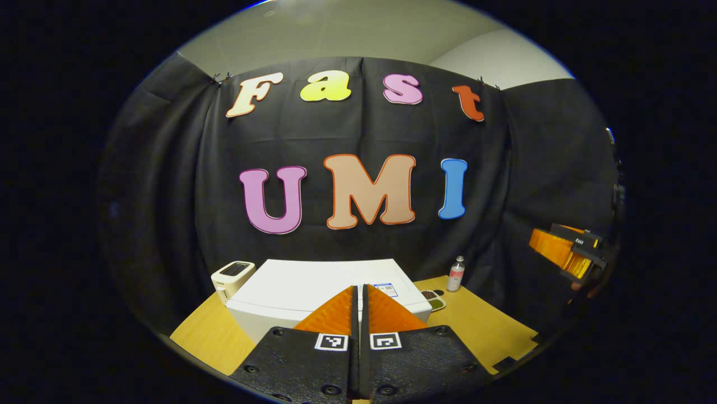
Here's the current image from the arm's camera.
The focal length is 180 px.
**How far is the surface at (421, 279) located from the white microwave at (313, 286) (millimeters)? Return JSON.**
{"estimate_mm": 575}

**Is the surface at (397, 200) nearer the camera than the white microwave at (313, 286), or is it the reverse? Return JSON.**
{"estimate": "white microwave at (313, 286)"}

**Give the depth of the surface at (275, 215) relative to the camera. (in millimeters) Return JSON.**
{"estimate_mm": 650}

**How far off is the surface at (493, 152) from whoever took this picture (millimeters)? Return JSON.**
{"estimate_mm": 660}

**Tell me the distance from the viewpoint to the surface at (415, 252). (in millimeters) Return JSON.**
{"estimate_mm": 704}

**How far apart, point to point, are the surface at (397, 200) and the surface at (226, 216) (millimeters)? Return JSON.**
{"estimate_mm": 725}

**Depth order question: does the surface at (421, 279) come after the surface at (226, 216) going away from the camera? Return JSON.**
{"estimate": true}

